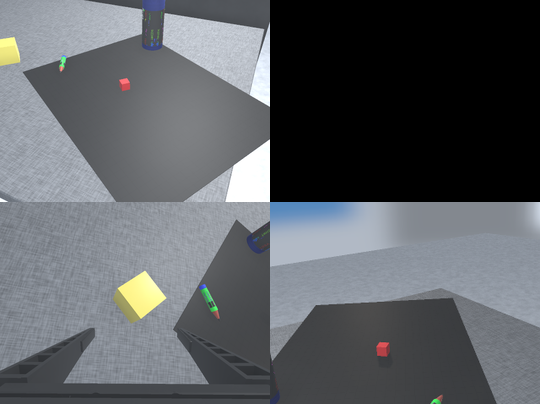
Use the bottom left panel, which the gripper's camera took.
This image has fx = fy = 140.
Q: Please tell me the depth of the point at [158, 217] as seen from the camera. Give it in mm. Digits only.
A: 346
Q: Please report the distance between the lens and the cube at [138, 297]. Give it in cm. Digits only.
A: 21.1
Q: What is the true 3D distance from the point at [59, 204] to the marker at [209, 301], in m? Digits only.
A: 0.374
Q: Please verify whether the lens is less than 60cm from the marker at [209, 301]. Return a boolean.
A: True
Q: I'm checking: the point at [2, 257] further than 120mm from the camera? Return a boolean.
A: True
